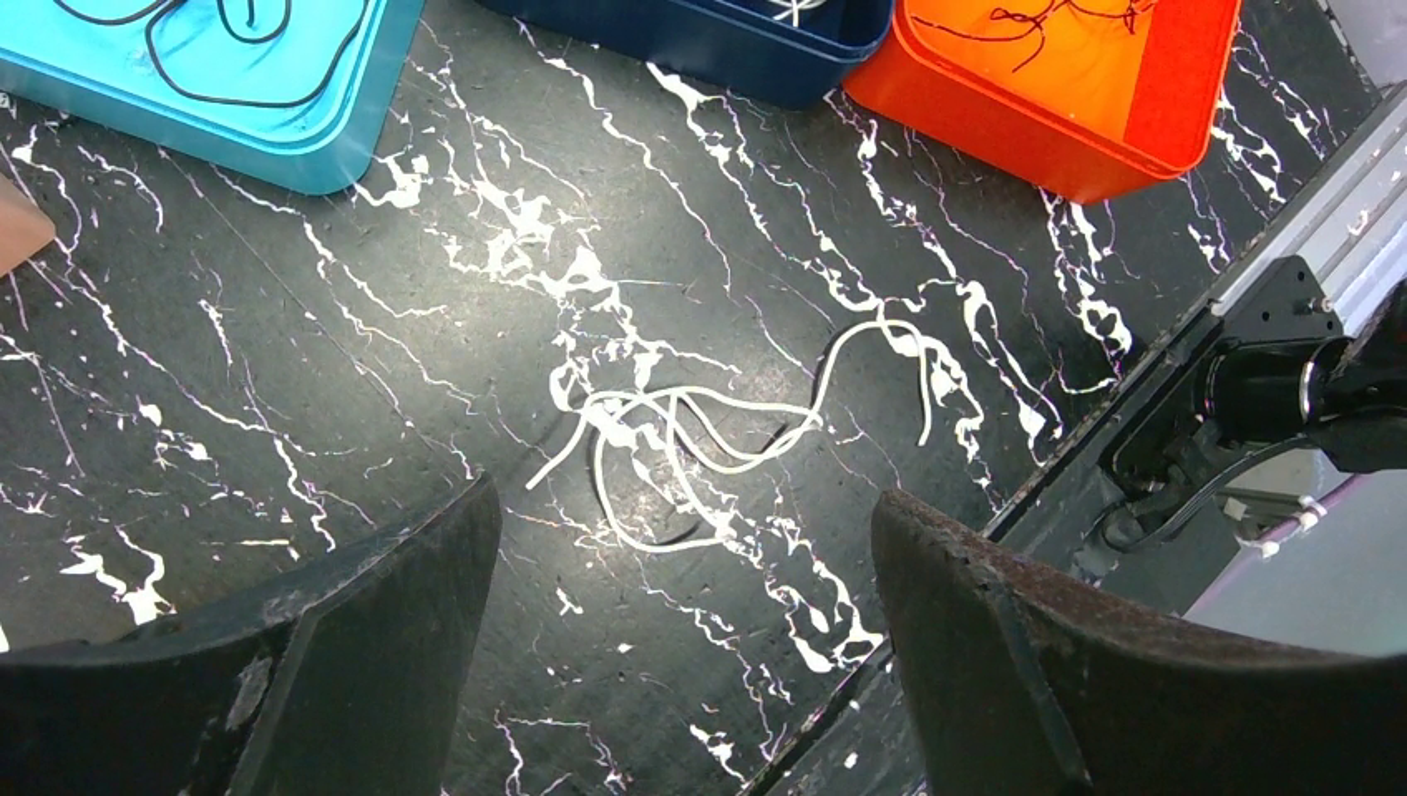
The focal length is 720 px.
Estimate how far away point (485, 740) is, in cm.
31.6
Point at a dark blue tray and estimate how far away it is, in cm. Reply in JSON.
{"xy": [715, 40], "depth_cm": 30.9}
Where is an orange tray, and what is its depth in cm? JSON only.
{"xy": [1100, 73], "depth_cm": 40.5}
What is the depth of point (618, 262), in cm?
33.2
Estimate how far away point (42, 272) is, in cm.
26.9
